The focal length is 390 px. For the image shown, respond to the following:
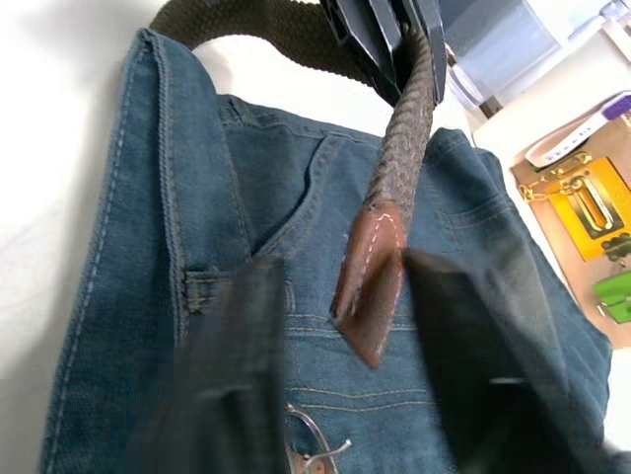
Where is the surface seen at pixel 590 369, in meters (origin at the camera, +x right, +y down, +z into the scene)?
(0.233, 0.112, 0.314)

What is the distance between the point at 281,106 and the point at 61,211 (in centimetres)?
15.3

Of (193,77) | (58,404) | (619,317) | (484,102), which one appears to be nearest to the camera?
(58,404)

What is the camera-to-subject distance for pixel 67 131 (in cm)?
15.4

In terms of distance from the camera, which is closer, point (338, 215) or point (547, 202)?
point (338, 215)

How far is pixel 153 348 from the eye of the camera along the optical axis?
0.124 metres

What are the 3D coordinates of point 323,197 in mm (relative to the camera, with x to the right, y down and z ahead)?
(8, -20, 215)

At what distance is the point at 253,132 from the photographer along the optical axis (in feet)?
0.684

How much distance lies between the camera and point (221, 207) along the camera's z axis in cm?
16.4

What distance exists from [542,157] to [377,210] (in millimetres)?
470

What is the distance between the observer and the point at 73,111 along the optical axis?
0.160 metres

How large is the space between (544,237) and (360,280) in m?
0.430

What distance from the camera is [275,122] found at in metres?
0.225

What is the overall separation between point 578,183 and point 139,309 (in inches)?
20.05

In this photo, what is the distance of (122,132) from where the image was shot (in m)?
0.151

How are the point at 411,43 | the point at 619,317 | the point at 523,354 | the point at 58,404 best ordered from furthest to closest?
the point at 619,317 → the point at 411,43 → the point at 58,404 → the point at 523,354

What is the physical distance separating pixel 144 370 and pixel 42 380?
1.04 inches

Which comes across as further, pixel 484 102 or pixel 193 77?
pixel 484 102

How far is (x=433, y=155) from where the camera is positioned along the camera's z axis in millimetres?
343

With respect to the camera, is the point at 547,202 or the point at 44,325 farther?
the point at 547,202

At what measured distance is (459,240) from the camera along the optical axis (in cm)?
29.4

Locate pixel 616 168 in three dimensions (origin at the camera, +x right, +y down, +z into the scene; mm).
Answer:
(352, -76, 432)

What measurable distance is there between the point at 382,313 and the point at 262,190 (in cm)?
11.0
